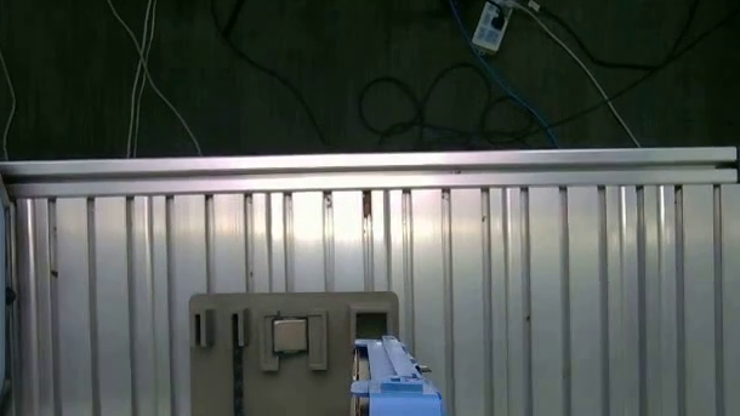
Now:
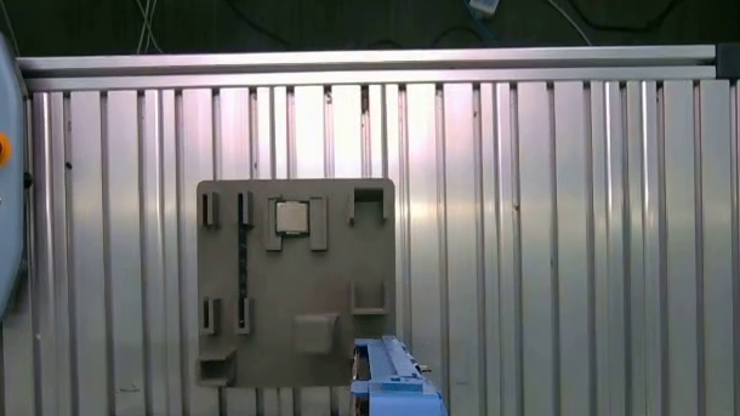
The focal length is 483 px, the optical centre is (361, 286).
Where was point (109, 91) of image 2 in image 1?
[97, 197]
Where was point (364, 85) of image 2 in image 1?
[366, 190]
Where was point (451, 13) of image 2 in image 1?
[454, 51]
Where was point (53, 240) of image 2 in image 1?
[39, 354]
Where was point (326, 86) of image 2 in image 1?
[326, 191]
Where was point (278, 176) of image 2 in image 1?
[275, 289]
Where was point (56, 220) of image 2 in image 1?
[41, 333]
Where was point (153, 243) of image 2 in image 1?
[144, 358]
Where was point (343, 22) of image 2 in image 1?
[344, 60]
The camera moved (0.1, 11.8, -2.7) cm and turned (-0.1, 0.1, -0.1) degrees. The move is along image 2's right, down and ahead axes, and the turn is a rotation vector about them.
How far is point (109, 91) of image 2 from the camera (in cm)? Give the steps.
Match in image 1: (97, 197)
Lens distortion: small
Corrected for the turn = (97, 197) rotated by (0.1, -0.1, 0.1) degrees = (96, 196)
Disparity in y = 196 - 91 = 105 px
Pixels from centre = 196 - 286 = -90 px
Depth = (focal length * move down - pixels from centre * move ahead) / disparity = (483 * 11.8 - (-90) * (-2.7)) / 105 = (5699.4 - 243) / 105 = 5456.4 / 105 = 52.0 cm
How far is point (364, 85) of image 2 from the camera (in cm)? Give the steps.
Match in image 1: (366, 190)
Lens distortion: small
Corrected for the turn = (366, 190) rotated by (0.1, -0.1, 0.1) degrees = (365, 189)
Disparity in y = 189 - 85 = 104 px
Pixels from centre = 189 - 286 = -97 px
Depth = (focal length * move down - pixels from centre * move ahead) / disparity = (483 * 11.8 - (-97) * (-2.7)) / 104 = (5699.4 - 261.9) / 104 = 5437.5 / 104 = 52.3 cm
